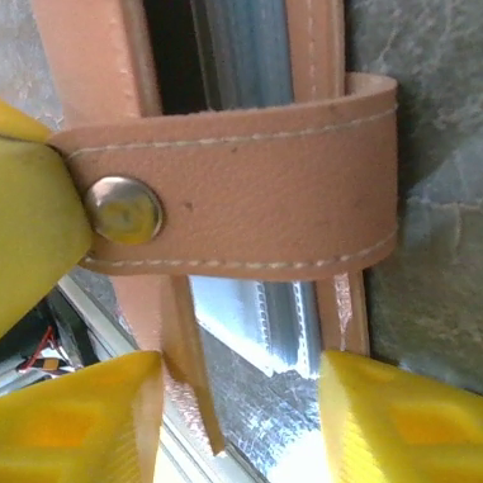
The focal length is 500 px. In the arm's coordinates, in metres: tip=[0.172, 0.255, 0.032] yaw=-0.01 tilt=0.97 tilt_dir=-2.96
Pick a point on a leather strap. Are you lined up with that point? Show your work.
Leather strap: pixel (247, 186)
Spot straight below the gripper: (241, 374)
Gap right in the picture: about 0.007 m
Gap up in the picture: about 0.049 m
Picture right, in the arm's axes = (cos(yaw), sin(yaw)) = (cos(-0.01), sin(-0.01)) = (1.000, -0.010)
Picture up, in the arm's axes = (-sin(yaw), cos(yaw)) = (0.010, 1.000)
Move = gap right * picture right + gap up * picture up = 0.007 * (1.000, -0.010) + 0.049 * (0.010, 1.000) = (0.007, 0.049) m
Target = tip + move = (0.172, 0.255) + (0.007, 0.049) = (0.179, 0.304) m
Distance to move = sqrt(0.007^2 + 0.049^2) = 0.049 m
Lined up (within 0.02 m)? 0.049 >= 0.02, so no
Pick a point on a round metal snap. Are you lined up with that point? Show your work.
Round metal snap: pixel (123, 208)
Spot straight below the gripper: (241, 374)
Gap right in the picture: about -0.003 m
Gap up in the picture: about 0.045 m
Picture right, in the arm's axes = (cos(yaw), sin(yaw)) = (cos(-0.01), sin(-0.01)) = (1.000, -0.010)
Picture up, in the arm's axes = (-sin(yaw), cos(yaw)) = (0.010, 1.000)
Move = gap right * picture right + gap up * picture up = -0.003 * (1.000, -0.010) + 0.045 * (0.010, 1.000) = (-0.003, 0.045) m
Target = tip + move = (0.172, 0.255) + (-0.003, 0.045) = (0.169, 0.300) m
Distance to move = sqrt((-0.003)^2 + 0.045^2) = 0.045 m
Lined up (within 0.02 m)? 0.045 >= 0.02, so no
